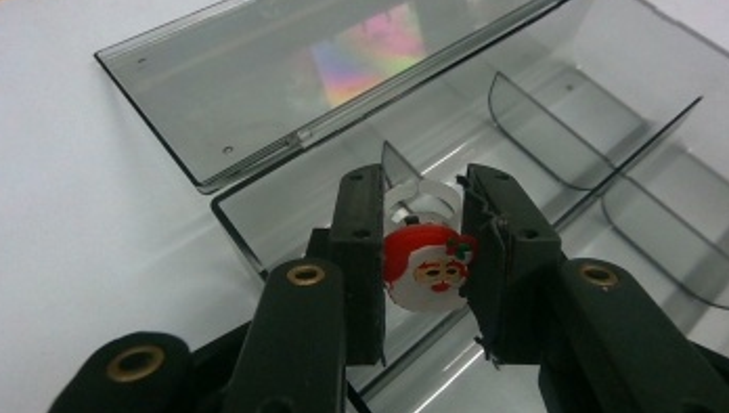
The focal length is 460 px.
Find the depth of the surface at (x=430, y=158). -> Roughly 18.5 centimetres
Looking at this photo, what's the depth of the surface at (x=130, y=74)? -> Roughly 20.1 centimetres
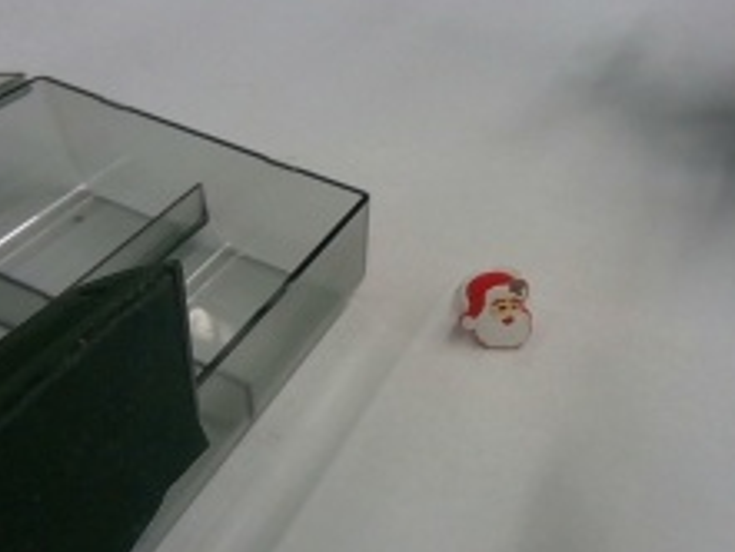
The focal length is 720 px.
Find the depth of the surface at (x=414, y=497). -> Roughly 19.4 centimetres
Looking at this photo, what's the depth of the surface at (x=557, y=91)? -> Roughly 34.7 centimetres
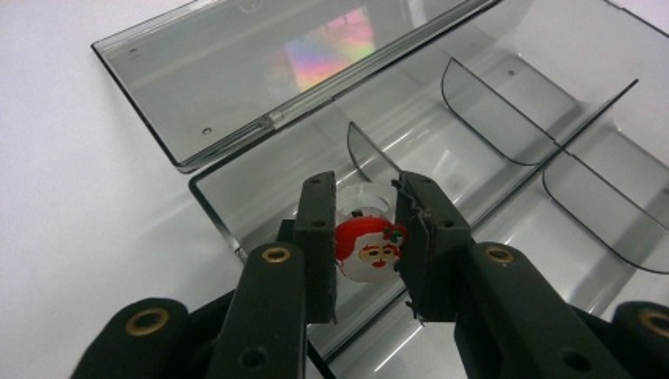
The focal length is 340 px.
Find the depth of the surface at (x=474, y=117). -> Roughly 16.7 centimetres
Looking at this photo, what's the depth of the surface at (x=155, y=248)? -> Roughly 13.2 centimetres
